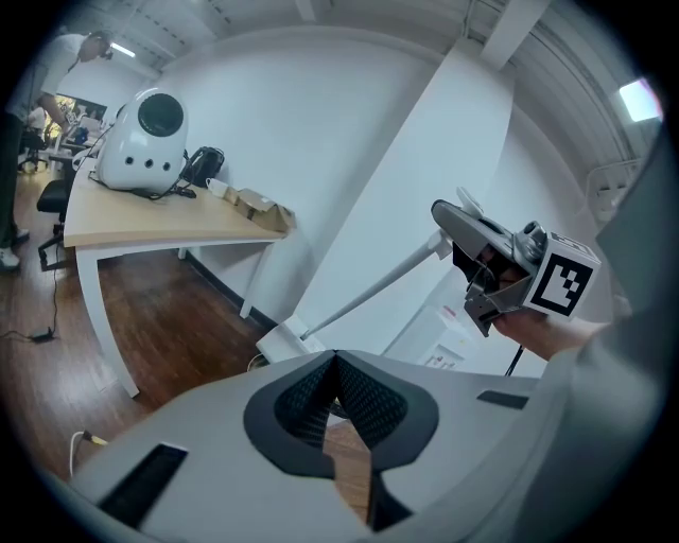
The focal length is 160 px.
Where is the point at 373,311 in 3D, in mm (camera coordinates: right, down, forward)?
(189, 227, 762)

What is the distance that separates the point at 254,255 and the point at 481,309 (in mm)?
1229

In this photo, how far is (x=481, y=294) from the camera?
154 millimetres

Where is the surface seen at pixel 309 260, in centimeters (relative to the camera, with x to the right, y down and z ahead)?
(-17.5, -3.4, 103.3)

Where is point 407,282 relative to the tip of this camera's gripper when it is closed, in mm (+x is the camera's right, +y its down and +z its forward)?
(333, 28, 605)

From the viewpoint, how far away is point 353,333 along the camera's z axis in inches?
31.45

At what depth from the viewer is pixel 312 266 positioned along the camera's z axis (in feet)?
3.40

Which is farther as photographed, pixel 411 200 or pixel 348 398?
pixel 411 200

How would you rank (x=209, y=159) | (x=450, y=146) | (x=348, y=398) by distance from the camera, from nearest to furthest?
(x=348, y=398) < (x=450, y=146) < (x=209, y=159)

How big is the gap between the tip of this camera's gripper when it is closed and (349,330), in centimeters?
75.0

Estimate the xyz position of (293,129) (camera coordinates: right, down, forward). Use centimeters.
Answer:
(-30.0, -96.1, 90.7)

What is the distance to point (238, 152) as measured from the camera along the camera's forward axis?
99.4 cm

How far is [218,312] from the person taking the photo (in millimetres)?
1014

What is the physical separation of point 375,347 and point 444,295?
19.83 inches

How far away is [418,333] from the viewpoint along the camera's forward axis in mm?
846

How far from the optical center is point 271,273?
109.4cm

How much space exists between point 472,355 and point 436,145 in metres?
1.14

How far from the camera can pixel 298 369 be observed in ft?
0.26

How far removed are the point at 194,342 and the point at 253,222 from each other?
809mm

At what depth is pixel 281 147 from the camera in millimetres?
942

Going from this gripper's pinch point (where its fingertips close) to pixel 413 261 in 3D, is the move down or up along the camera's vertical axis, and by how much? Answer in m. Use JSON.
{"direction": "up", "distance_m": 0.060}

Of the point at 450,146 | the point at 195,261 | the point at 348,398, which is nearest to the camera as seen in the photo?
the point at 348,398

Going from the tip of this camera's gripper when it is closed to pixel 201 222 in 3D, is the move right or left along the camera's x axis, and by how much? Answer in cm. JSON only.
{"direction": "left", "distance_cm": 51.1}

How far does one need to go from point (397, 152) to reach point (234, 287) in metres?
1.43

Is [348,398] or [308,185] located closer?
[348,398]

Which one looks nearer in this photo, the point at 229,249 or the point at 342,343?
the point at 342,343

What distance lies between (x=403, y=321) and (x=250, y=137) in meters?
1.65
